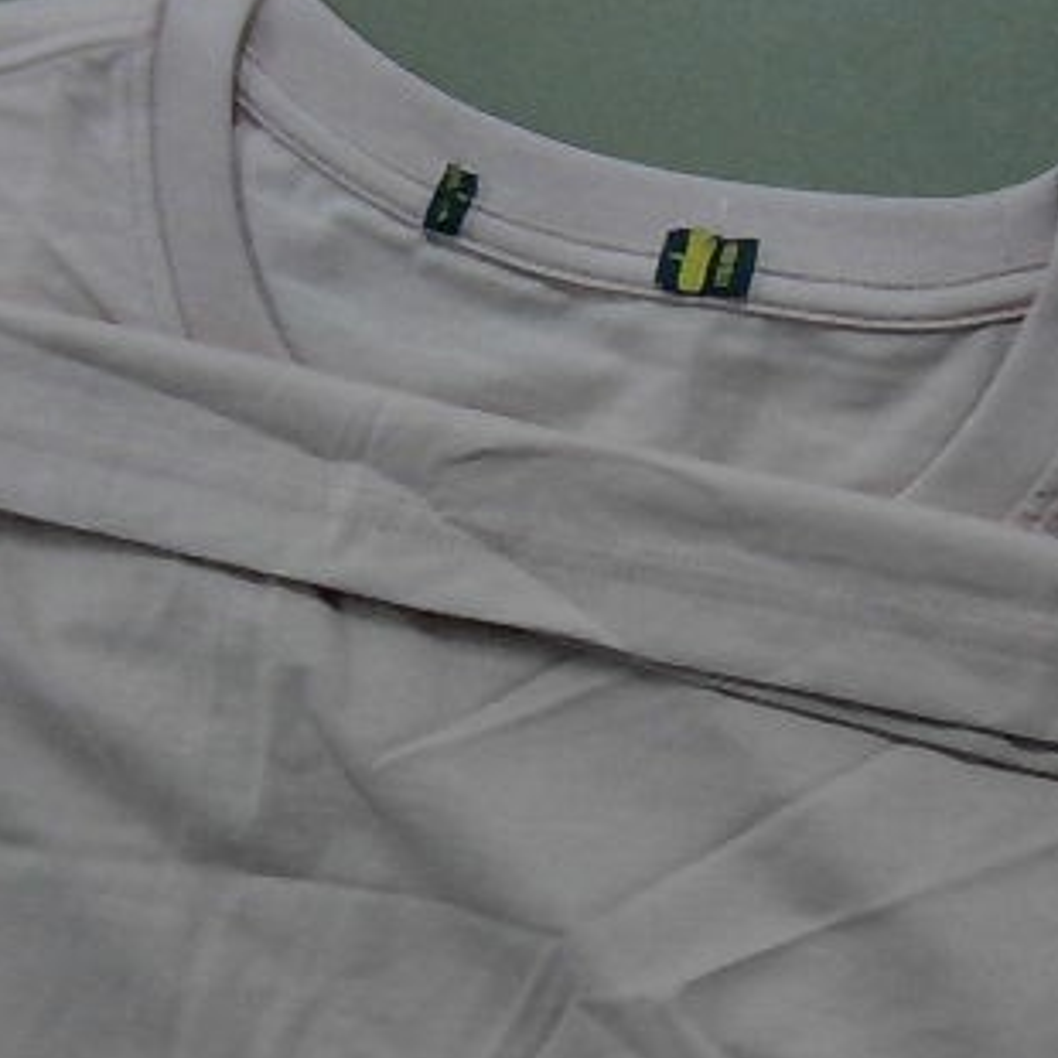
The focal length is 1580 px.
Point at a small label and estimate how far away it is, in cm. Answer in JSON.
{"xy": [701, 261], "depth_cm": 28.7}
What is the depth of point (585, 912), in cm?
28.4
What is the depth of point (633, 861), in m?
0.283
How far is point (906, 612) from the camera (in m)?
0.279
